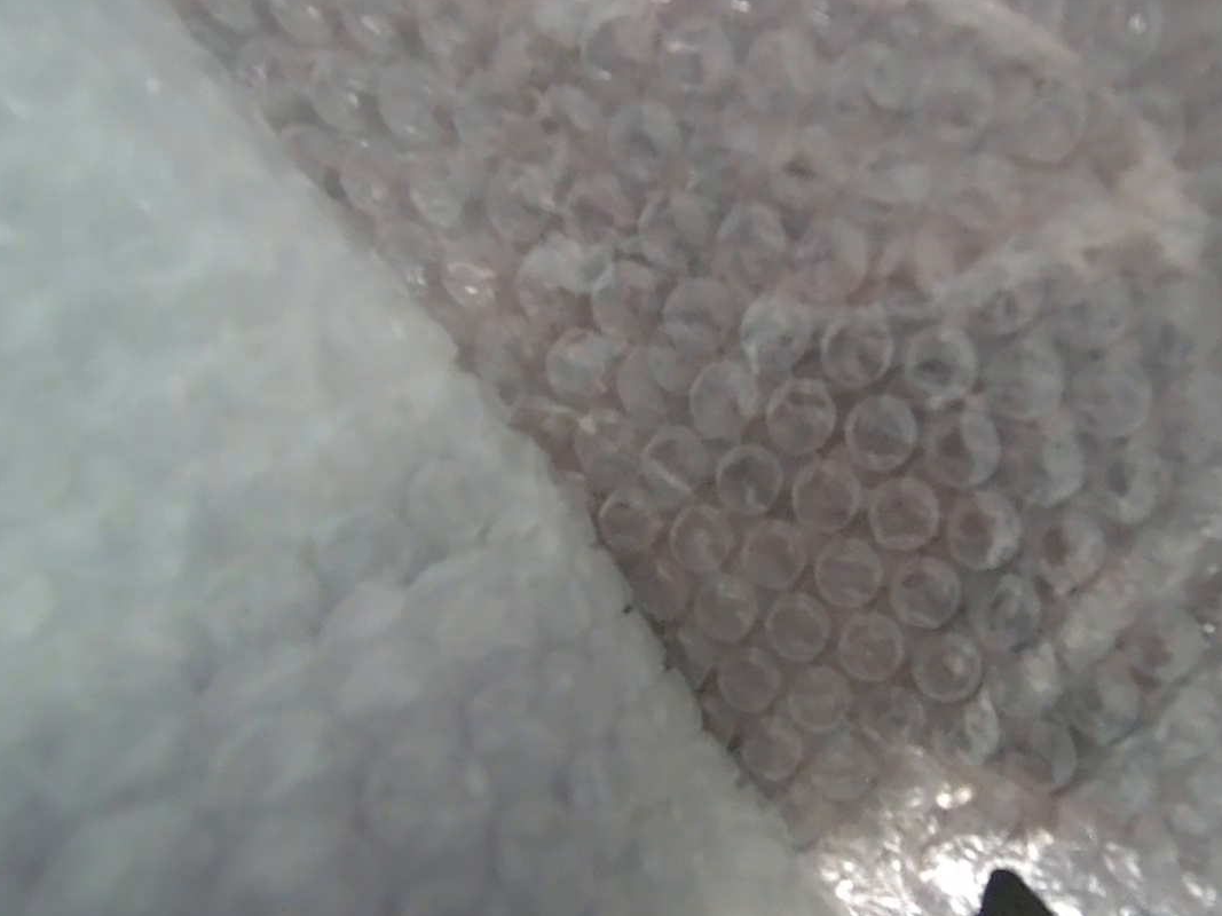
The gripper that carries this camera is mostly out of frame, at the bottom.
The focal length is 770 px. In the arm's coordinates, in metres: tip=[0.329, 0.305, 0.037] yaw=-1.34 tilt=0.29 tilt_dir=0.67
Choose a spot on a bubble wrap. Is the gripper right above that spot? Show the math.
Bubble wrap: at (1106, 235)
Going straight down, the gripper lands at: (723, 814)
Gap right in the image ≈ 0.046 m
Gap up in the image ≈ 0.077 m
Image right, in the arm's axes = (cos(yaw), sin(yaw)) = (cos(-1.34), sin(-1.34)) = (0.229, -0.973)
Image up, in the arm's axes = (-sin(yaw), cos(yaw)) = (0.973, 0.229)
Move = gap right * image right + gap up * image up = 0.046 * (0.229, -0.973) + 0.077 * (0.973, 0.229) = (0.085, -0.027) m
Target = tip + move = (0.329, 0.305) + (0.085, -0.027) = (0.414, 0.278) m
Length of the move = sqrt(0.085^2 + (-0.027)^2) = 0.089 m
Lined up (within 0.02 m)? 0.089 >= 0.02, so no
